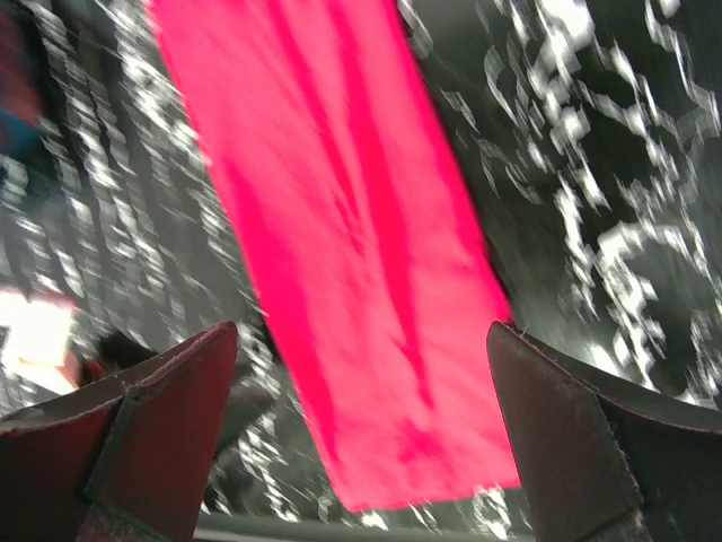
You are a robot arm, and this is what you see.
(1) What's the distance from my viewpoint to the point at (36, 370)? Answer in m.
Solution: 0.269 m.
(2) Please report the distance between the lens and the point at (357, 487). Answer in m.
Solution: 0.393 m.
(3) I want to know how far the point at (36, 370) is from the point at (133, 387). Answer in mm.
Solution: 239 mm.
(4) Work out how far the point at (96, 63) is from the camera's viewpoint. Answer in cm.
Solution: 43.2 cm.
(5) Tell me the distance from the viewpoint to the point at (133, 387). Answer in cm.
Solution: 9.1 cm.
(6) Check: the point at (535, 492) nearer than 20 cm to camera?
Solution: Yep.
